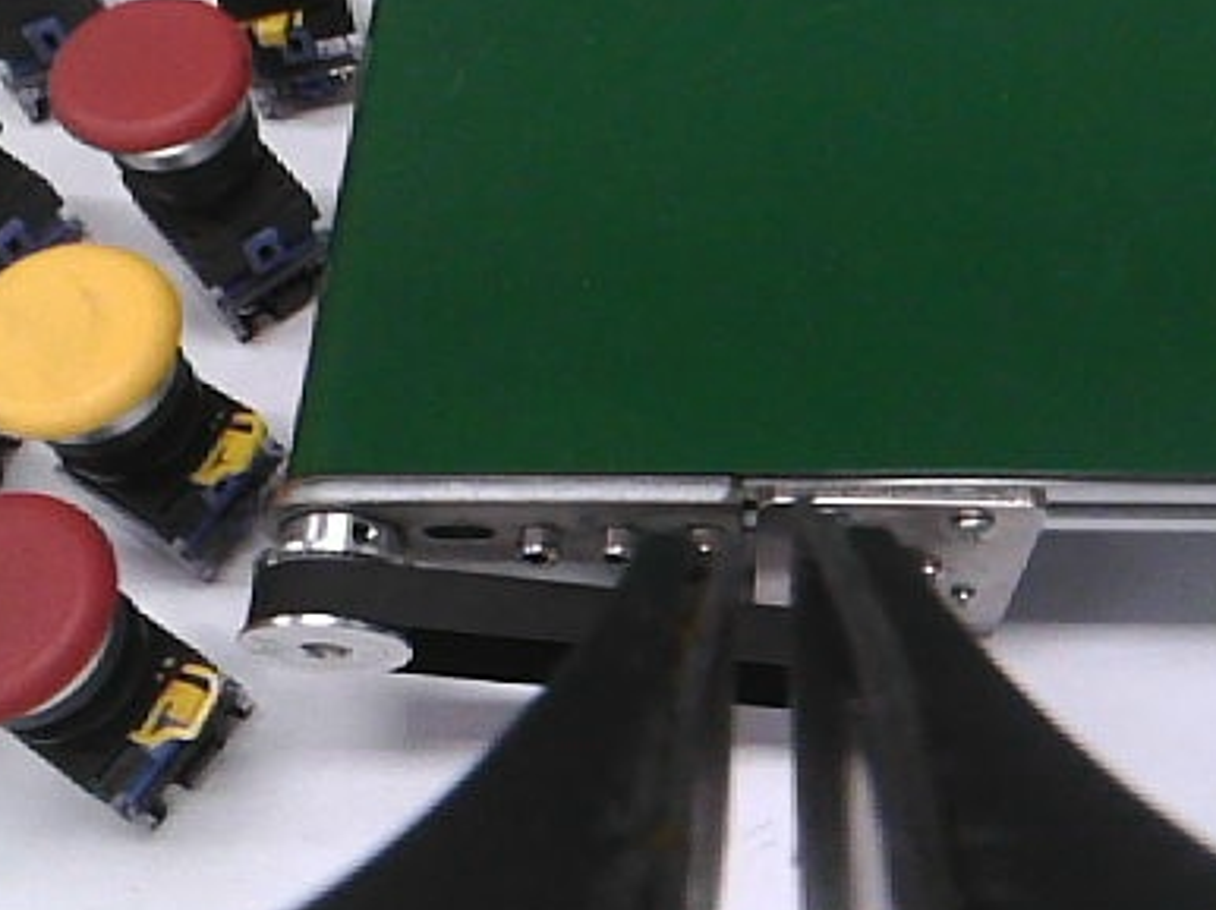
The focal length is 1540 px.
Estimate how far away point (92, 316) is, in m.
0.276
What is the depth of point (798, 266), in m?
0.282
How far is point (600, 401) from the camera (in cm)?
26.9
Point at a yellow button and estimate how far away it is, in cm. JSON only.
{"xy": [74, 338], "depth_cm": 27.4}
